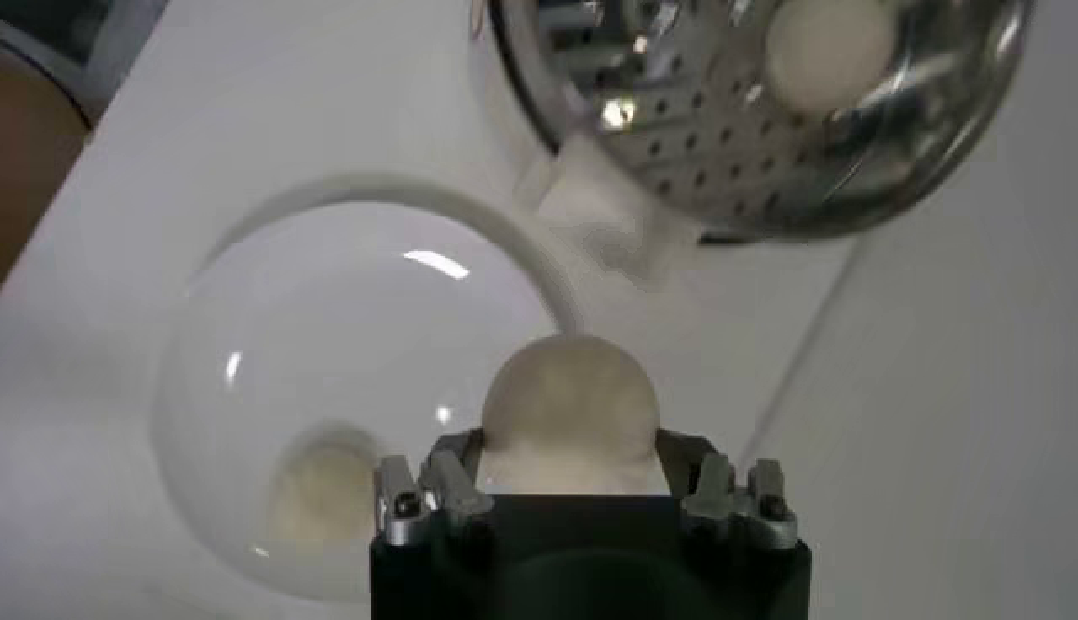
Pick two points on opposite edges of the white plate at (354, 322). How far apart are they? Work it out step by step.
Physical size ≈ 30.5 cm
Edges: (205, 543), (440, 216)
Size in the image = √((440 - 205)² + (543 - 216)²) = 403 px
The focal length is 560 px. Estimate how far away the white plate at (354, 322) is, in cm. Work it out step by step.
Distance = focal length × physical size / size in the image = 560 × 30.5 / 403 = 42.4 cm
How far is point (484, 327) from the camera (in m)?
0.46
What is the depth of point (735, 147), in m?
0.34
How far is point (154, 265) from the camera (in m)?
0.40
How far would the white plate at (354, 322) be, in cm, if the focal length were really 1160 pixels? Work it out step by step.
Distance = focal length × physical size / size in the image = 1160 × 30.5 / 403 = 87.8 cm
